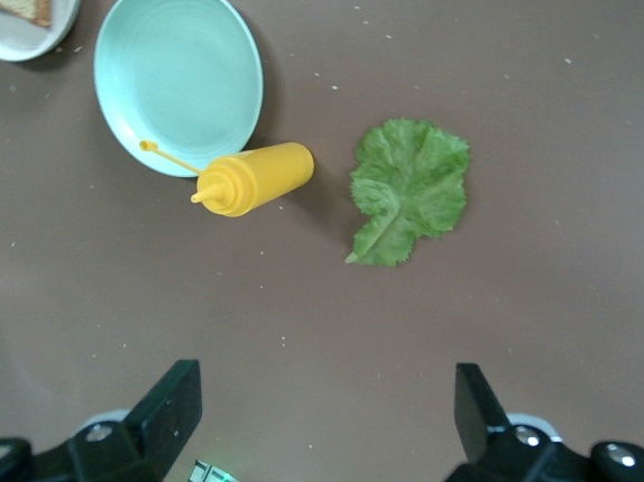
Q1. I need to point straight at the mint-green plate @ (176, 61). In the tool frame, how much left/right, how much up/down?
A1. left: 18.5 centimetres; up: 18.9 centimetres

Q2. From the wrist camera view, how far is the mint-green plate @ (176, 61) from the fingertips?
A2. 42.1 centimetres

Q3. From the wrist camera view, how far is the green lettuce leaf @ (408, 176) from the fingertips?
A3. 28.7 centimetres

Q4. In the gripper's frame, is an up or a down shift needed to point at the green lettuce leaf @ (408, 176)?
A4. up

